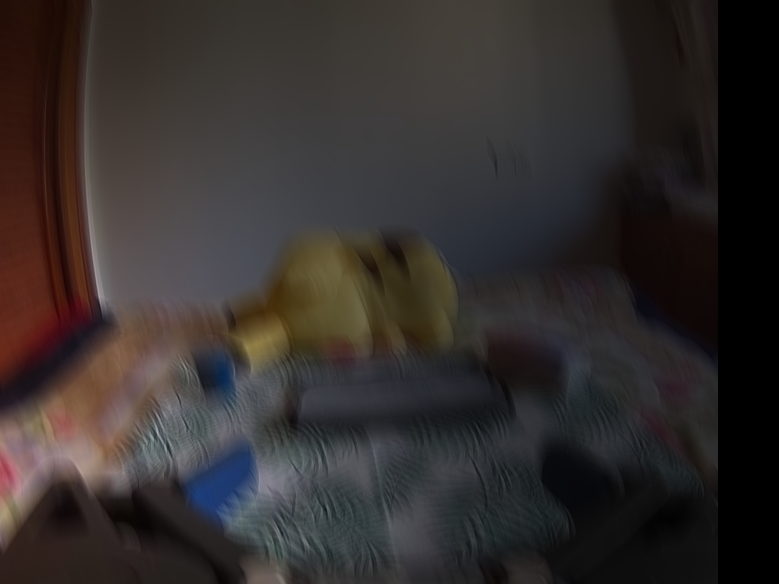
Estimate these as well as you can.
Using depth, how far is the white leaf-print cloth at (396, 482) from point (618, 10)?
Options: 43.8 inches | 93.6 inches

93.6 inches

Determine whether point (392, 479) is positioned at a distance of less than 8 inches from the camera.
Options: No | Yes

No

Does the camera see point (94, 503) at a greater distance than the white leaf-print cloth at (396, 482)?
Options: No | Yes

No

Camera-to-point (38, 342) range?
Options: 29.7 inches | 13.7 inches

29.7 inches

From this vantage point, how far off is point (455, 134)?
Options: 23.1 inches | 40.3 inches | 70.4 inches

70.4 inches

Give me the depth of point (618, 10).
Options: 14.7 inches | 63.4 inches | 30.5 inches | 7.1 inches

63.4 inches

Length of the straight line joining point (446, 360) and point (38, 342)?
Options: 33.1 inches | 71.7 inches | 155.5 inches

33.1 inches

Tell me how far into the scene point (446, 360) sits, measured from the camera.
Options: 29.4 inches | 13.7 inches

29.4 inches

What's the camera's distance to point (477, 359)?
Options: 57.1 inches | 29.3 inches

29.3 inches

